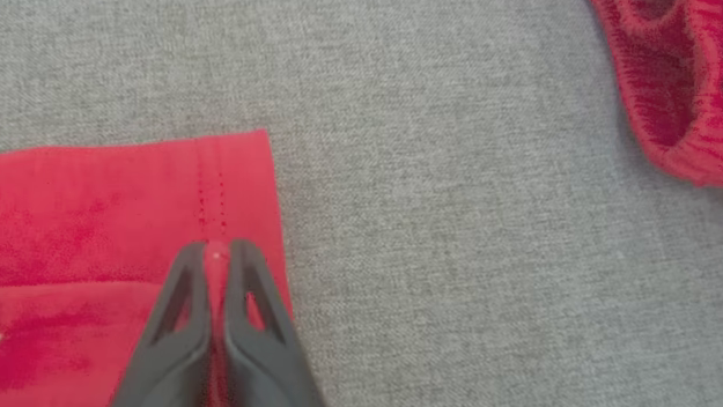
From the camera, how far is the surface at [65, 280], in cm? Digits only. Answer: 11.4
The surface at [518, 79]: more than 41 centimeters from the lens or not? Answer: no
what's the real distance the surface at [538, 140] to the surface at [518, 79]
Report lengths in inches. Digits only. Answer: 0.8
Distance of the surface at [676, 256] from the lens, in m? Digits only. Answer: 0.167
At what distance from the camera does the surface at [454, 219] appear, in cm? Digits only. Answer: 15.5
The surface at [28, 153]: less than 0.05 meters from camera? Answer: no
